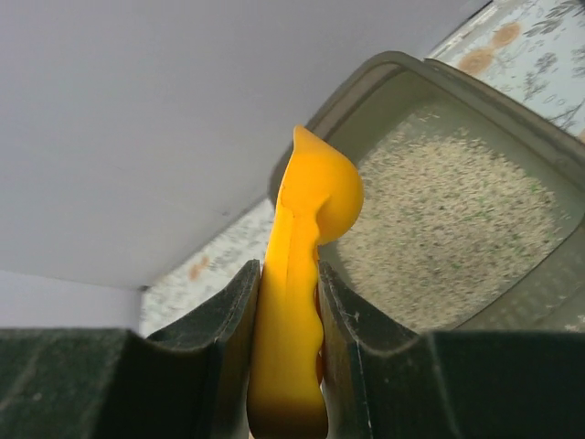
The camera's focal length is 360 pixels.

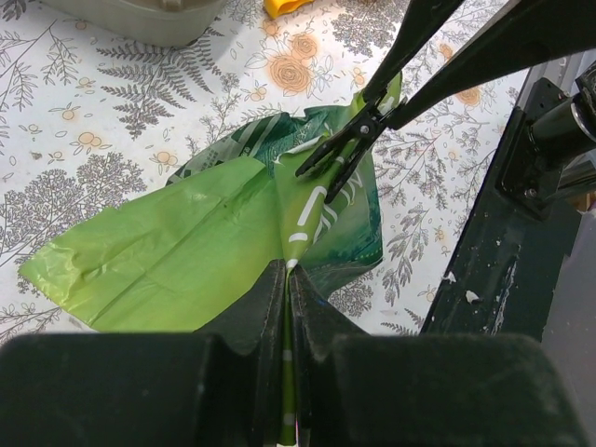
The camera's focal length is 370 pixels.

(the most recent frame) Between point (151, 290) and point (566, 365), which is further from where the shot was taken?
point (566, 365)
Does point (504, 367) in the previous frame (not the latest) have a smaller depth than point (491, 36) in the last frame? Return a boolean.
true
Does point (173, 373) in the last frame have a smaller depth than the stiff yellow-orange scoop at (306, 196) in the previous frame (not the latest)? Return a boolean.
true
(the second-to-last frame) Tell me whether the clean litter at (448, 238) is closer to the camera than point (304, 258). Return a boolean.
false
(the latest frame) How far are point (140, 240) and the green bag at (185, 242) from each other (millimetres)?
about 19 mm
